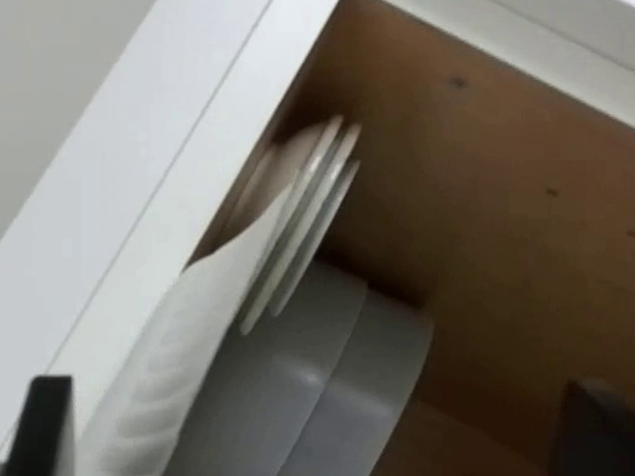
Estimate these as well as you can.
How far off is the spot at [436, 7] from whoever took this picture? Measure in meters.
0.305 meters from the camera.
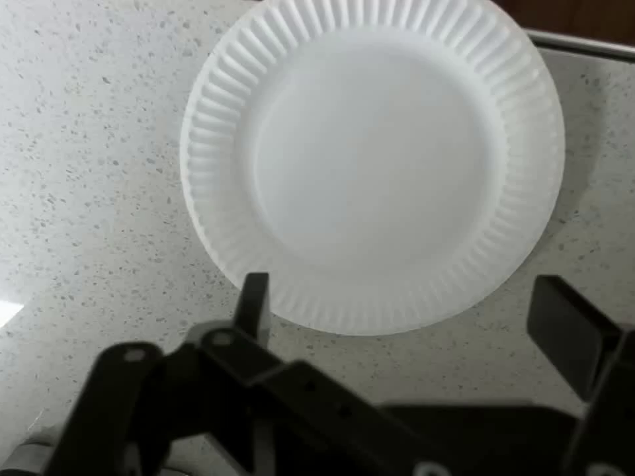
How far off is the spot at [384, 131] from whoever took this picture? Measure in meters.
0.291 meters from the camera.
